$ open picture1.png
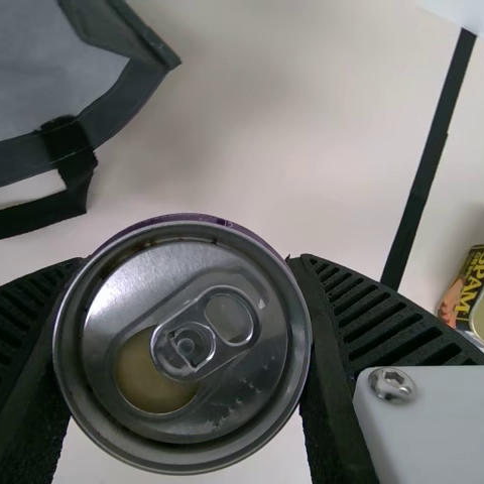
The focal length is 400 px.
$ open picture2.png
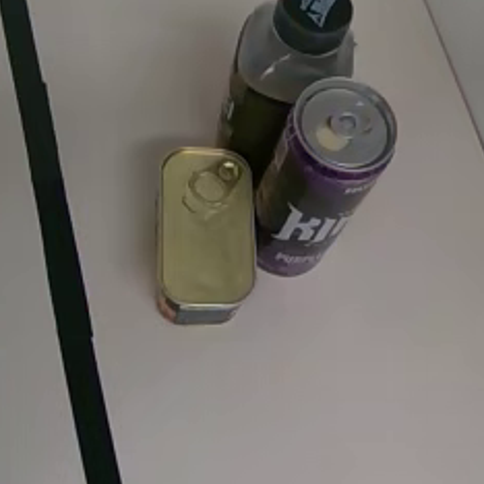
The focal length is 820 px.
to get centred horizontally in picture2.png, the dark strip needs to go right.
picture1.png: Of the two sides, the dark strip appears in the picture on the right.
